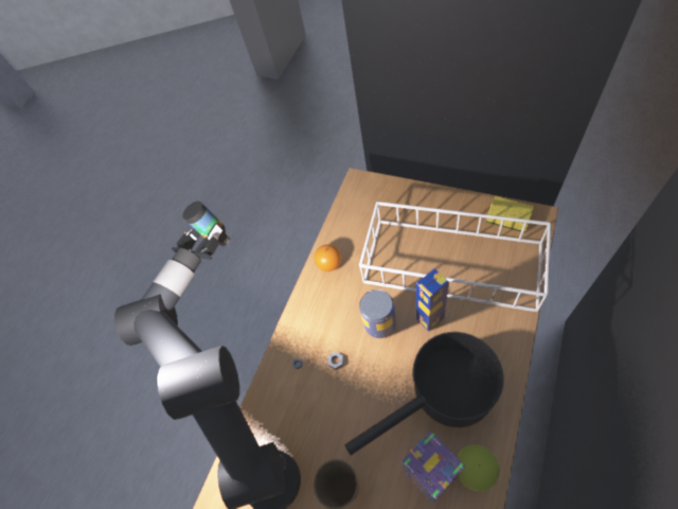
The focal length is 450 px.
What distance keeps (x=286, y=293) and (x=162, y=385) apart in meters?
1.211

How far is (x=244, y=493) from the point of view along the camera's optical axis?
742 millimetres

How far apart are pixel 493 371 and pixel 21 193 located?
2575 millimetres

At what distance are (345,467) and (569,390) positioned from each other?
0.829m

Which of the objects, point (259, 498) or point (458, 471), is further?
point (259, 498)

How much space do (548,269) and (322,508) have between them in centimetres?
66.2

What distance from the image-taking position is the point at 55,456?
65.18 inches

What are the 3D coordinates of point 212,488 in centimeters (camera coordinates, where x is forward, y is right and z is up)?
(91.2, -25.7, -47.5)

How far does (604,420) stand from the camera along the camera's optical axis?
3.178ft

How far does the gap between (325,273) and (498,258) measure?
42.1 cm

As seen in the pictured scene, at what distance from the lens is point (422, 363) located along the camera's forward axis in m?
0.970

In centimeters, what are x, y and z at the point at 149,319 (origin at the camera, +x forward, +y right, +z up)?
(85.3, -35.9, -12.4)

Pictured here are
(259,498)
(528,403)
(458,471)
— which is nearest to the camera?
(458,471)

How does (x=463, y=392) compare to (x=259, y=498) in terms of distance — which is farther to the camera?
(x=463, y=392)

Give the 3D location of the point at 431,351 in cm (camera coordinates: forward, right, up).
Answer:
(96.3, 19.9, -20.8)

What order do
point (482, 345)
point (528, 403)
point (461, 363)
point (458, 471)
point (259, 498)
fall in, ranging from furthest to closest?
point (528, 403) > point (461, 363) > point (482, 345) > point (259, 498) > point (458, 471)

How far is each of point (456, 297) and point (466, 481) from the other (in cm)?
38.7

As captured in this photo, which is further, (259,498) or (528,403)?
(528,403)

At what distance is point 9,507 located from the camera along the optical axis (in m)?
1.588

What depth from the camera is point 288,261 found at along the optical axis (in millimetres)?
1935

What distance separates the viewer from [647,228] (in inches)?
39.43

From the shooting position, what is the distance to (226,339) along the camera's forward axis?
1791 mm

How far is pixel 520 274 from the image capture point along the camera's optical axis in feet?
3.436
